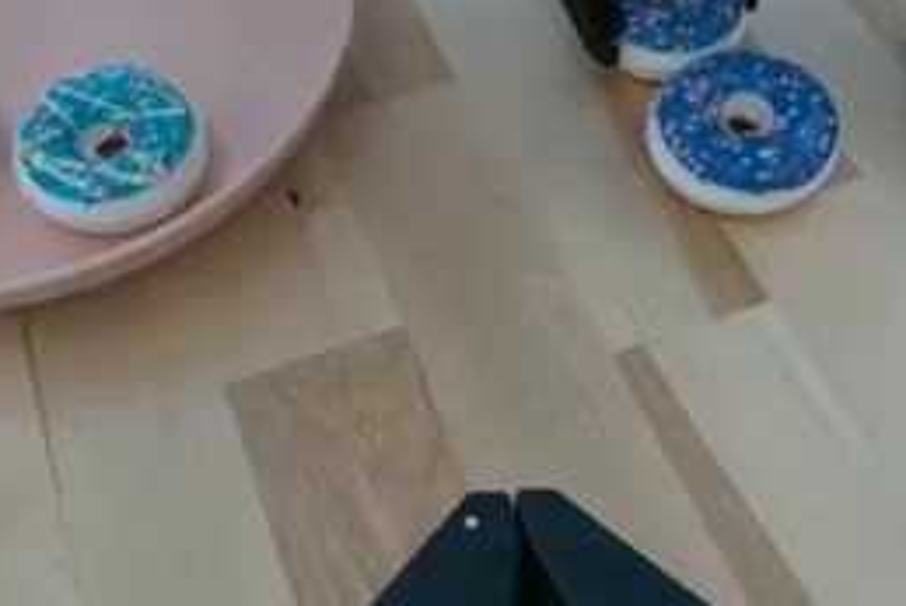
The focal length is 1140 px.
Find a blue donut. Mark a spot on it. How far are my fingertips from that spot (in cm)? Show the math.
Where the fingertips would meet: at (522, 550), depth: about 11.0 cm
Blue donut: at (746, 127), depth: about 29.4 cm
Forward = object depth - fingertip depth = 29.4 - 11.0 = 18.4 cm
Right of the fingertips: about 7.5 cm
Down from the fingertips: about -7.7 cm
Straight-line distance = sqrt(forward^2 + right^2 + down^2) = sqrt(18.4^2 + 7.5^2 + (-7.7)^2) = 21.3 cm
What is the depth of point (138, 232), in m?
0.291
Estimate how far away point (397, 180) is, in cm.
30.7
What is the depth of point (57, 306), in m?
0.288
